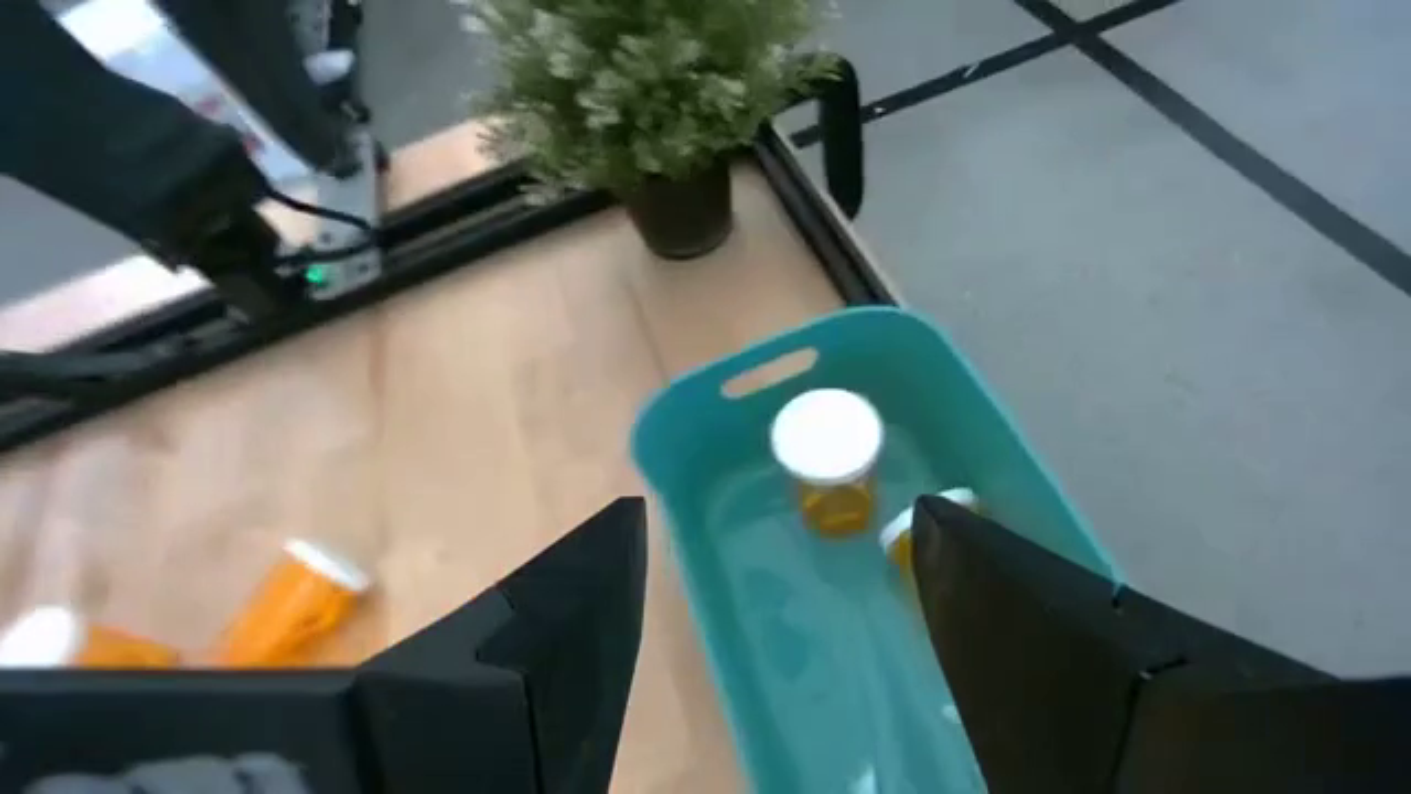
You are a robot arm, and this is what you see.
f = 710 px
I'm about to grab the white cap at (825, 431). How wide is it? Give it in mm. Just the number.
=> 46
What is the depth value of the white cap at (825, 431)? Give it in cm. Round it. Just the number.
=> 30
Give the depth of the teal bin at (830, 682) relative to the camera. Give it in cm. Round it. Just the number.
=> 31
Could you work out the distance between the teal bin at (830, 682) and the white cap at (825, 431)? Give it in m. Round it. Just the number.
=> 0.11
